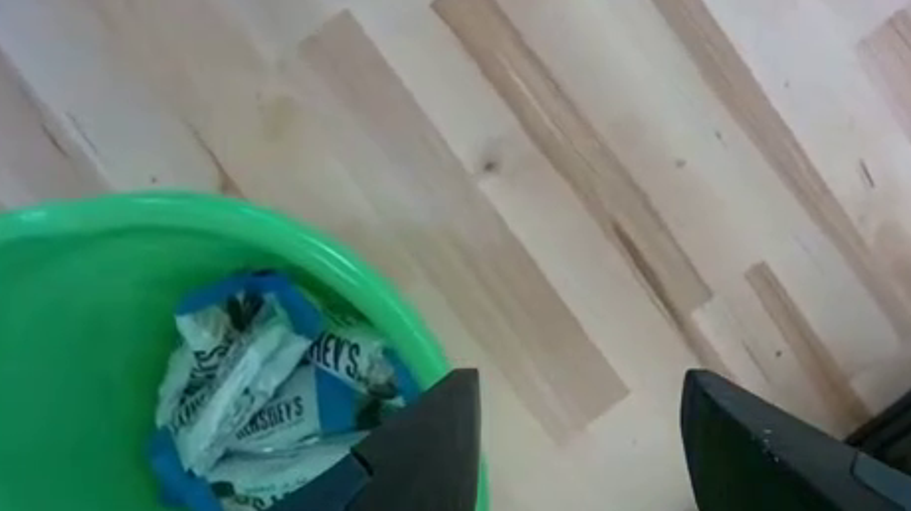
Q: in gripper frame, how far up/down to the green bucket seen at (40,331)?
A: In the gripper's frame, the vertical correction needed to align with the green bucket seen at (40,331) is 2.5 centimeters down.
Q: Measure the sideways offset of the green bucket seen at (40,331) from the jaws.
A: The side-to-side move that centers the gripper on the green bucket is 16.7 centimeters to the left.
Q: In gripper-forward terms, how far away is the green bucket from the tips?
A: The green bucket lies ahead of the gripper tips, along the gripper axis, by 8.9 centimeters.
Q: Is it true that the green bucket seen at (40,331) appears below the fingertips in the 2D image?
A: No.
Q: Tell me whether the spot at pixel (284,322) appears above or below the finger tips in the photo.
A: The spot at pixel (284,322) appears above the finger tips in the photo.
